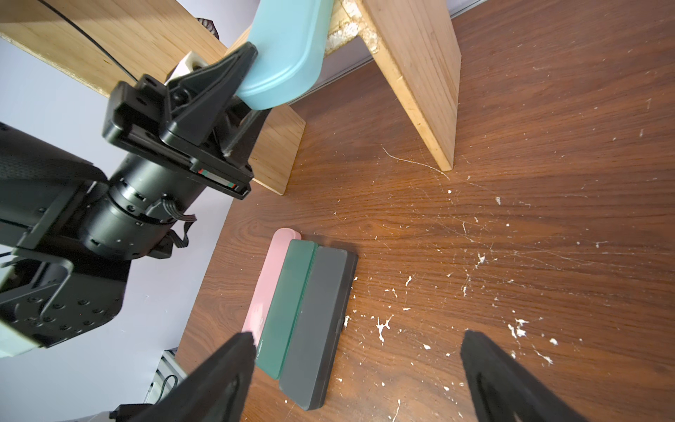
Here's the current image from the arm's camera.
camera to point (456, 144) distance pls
13.2 inches.
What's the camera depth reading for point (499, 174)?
I'd estimate 11.2 inches.
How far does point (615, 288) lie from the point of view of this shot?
The camera is 7.6 inches from point (615, 288).
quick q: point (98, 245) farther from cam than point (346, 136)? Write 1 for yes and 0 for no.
0
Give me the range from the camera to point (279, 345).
Approximately 14.4 inches.
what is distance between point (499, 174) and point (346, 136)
12.2 inches or so.
